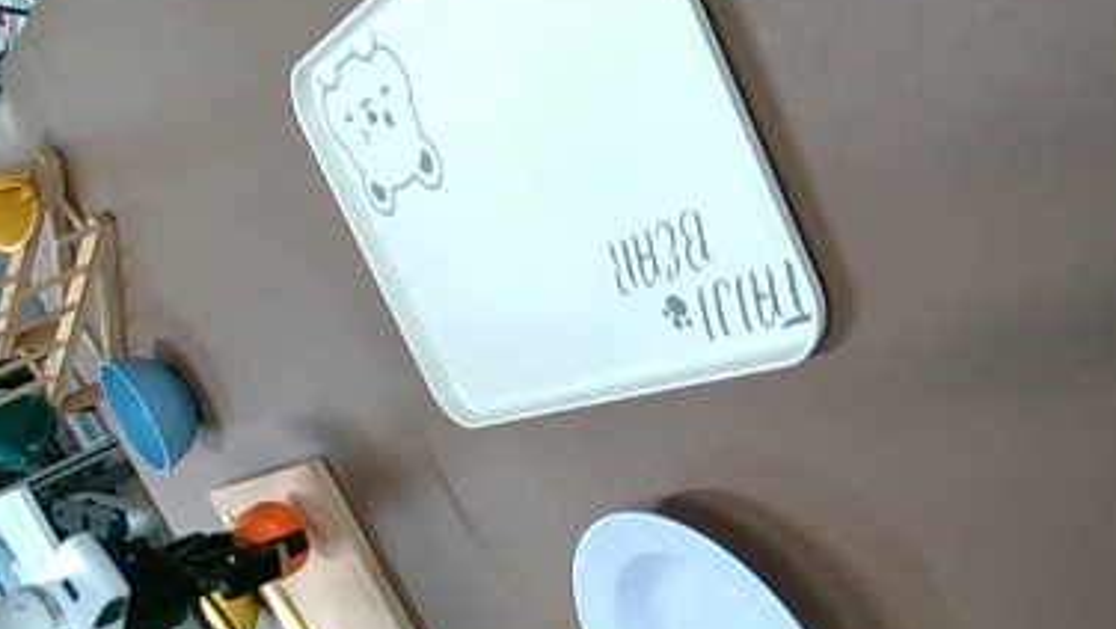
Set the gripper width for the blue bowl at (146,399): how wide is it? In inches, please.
That'd be about 4.6 inches.

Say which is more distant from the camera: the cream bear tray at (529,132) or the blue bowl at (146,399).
The farther one is the blue bowl.

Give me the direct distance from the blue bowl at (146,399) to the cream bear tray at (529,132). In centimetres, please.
approx 74.7 centimetres

